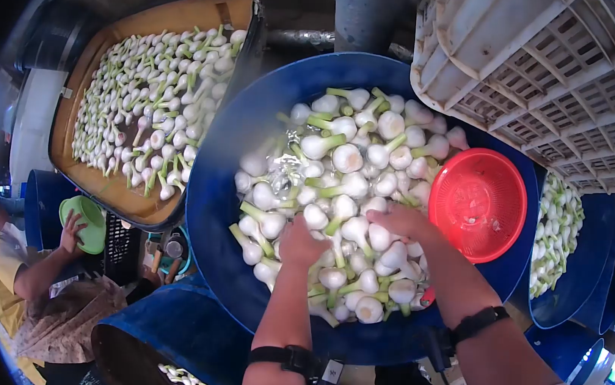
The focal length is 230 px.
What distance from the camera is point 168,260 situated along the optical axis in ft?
2.381

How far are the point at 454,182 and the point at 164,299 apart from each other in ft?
2.246

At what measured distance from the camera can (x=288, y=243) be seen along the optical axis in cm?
40.5

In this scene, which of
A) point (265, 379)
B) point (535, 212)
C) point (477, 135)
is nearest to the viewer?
point (265, 379)

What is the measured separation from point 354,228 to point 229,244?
0.270m

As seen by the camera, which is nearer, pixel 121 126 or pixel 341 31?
pixel 341 31

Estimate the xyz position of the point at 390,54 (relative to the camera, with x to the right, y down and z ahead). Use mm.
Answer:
(252, -440, 609)

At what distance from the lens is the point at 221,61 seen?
2.018 ft

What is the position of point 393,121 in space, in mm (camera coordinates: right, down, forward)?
(173, -146, 436)

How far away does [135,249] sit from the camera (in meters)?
0.858

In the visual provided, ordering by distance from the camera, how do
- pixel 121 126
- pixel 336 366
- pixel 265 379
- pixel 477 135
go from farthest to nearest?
1. pixel 121 126
2. pixel 477 135
3. pixel 336 366
4. pixel 265 379

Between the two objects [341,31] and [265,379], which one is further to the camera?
[341,31]

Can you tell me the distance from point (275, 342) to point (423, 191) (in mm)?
410

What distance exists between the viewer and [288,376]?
0.672ft

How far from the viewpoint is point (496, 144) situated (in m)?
0.353

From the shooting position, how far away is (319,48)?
2.181ft

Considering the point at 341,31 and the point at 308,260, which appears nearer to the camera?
the point at 308,260

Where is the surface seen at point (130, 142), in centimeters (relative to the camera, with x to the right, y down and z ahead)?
(-63.4, -18.5, 64.2)

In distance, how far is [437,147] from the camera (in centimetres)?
43.6

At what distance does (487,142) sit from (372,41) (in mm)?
327

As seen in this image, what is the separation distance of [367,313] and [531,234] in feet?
1.228

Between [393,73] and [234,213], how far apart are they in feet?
1.503

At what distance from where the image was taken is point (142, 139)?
0.636m
